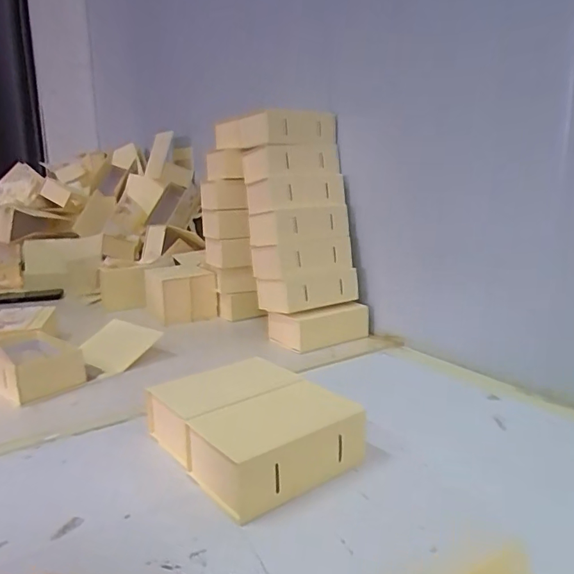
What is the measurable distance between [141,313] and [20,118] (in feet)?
5.80

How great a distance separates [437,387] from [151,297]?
2.431ft

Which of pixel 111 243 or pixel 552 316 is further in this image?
pixel 111 243

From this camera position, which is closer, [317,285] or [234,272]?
[317,285]

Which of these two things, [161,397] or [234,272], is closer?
[161,397]

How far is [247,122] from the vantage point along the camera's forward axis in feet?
3.00

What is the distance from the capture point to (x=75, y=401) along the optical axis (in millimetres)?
684

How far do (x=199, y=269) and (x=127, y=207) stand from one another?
15.66 inches

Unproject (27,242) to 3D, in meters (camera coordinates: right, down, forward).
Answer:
(-0.723, -0.124, 1.347)

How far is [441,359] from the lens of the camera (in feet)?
2.60

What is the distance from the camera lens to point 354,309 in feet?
2.96

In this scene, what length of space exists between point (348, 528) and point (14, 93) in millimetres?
2657

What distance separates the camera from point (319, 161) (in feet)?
3.01

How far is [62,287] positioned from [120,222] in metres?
0.25

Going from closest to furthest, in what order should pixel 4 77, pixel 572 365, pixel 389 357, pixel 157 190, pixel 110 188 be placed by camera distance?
pixel 389 357, pixel 572 365, pixel 157 190, pixel 110 188, pixel 4 77

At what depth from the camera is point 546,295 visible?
85.9cm

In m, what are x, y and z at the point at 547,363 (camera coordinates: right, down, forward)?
(0.508, 0.149, 0.945)

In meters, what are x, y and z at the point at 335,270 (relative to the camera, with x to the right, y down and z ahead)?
(0.089, -0.031, 0.886)

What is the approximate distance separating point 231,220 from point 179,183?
0.71 m

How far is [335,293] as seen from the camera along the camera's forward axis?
34.64 inches

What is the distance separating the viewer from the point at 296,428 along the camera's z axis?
0.46 meters

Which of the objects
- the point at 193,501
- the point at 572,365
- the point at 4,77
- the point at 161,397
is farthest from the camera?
the point at 4,77

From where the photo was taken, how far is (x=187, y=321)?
107.7cm
